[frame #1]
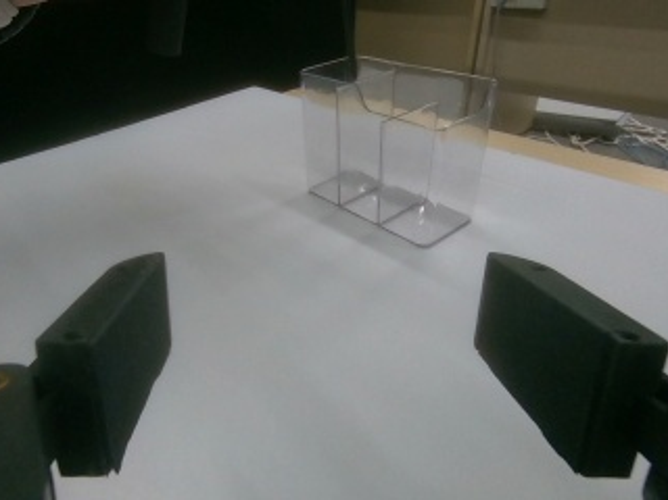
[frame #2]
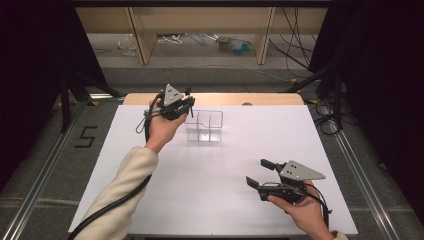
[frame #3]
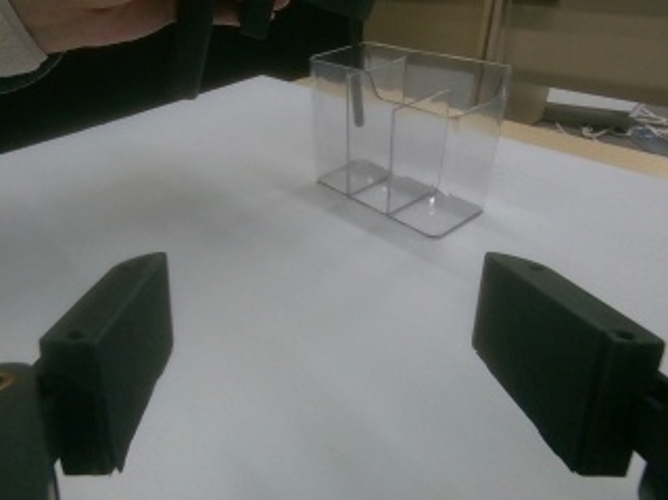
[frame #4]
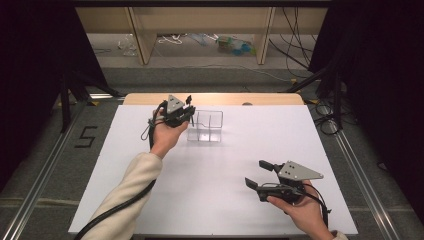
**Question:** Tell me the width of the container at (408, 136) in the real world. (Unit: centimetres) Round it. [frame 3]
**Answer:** 13 centimeters

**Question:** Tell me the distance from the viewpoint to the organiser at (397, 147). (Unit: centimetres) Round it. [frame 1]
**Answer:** 29 centimeters

